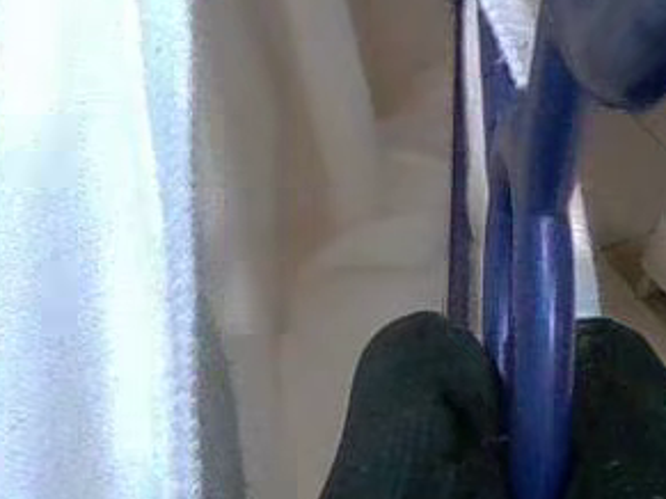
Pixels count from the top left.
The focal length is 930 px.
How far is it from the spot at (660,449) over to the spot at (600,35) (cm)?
3.1 cm
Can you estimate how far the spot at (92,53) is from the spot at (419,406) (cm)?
5.6 cm
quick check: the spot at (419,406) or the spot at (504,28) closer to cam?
The spot at (419,406)
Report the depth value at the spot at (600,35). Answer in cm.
5.8 cm
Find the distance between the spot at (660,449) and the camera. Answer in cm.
6.6 cm
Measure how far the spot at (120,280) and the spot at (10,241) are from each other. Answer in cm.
1.4 cm
